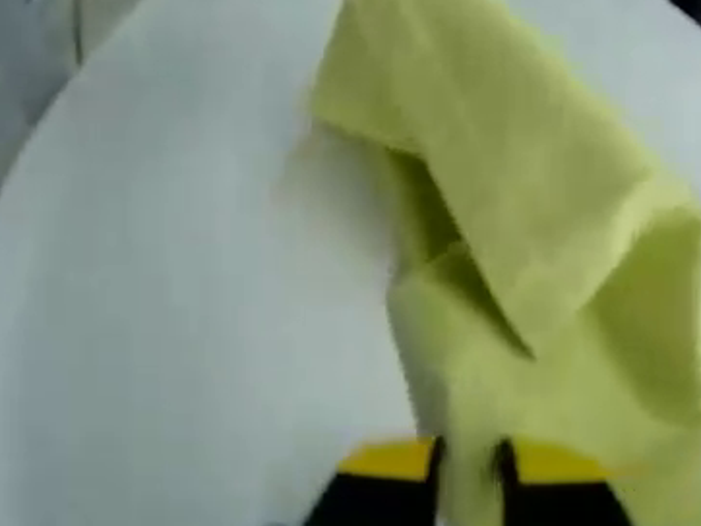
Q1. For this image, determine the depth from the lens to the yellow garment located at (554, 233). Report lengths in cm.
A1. 12.5 cm

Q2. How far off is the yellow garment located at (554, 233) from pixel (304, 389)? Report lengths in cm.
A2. 10.1 cm

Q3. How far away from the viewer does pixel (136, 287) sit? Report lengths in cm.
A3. 15.0 cm

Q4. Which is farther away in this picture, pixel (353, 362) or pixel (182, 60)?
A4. pixel (182, 60)

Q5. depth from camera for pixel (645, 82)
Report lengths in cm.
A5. 31.3 cm

